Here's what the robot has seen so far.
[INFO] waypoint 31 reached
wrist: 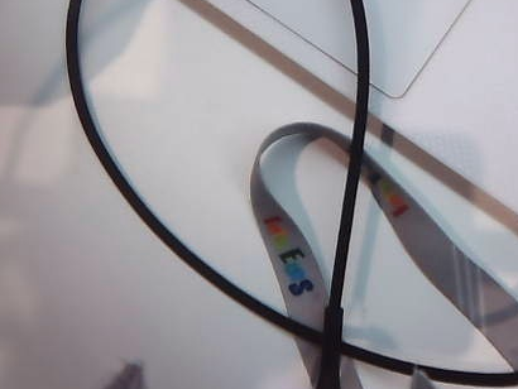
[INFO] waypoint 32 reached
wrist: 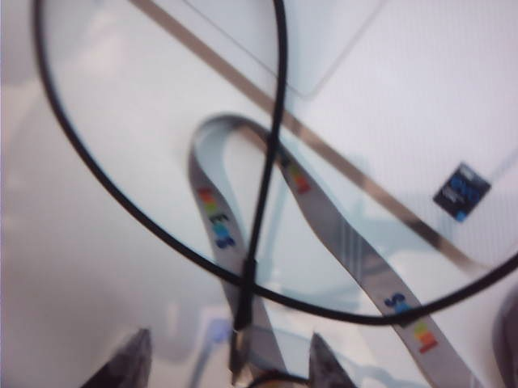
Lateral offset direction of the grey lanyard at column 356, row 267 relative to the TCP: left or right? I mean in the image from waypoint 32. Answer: Hmm, right.
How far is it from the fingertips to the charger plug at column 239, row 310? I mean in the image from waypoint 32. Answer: Around 5.3 centimeters, I'd say.
